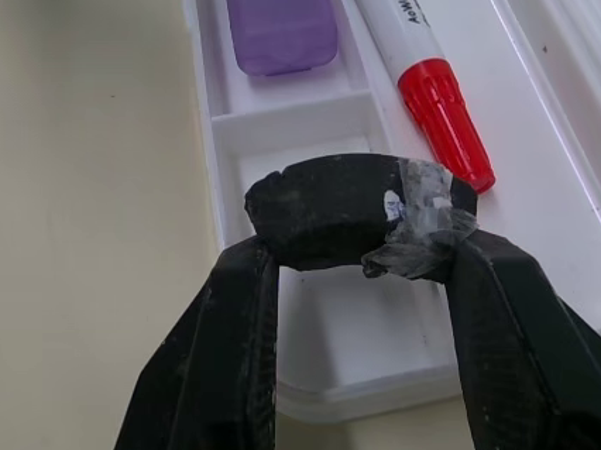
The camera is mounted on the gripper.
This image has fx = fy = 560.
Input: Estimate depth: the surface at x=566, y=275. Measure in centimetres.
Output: 13.3 centimetres
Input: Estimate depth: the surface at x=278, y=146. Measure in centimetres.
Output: 14.7 centimetres
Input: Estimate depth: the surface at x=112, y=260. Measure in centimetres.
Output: 14.5 centimetres
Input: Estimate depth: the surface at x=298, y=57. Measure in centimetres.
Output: 14.7 centimetres
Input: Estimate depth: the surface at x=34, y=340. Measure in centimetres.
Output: 13.7 centimetres
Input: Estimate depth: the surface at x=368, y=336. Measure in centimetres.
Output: 12.4 centimetres
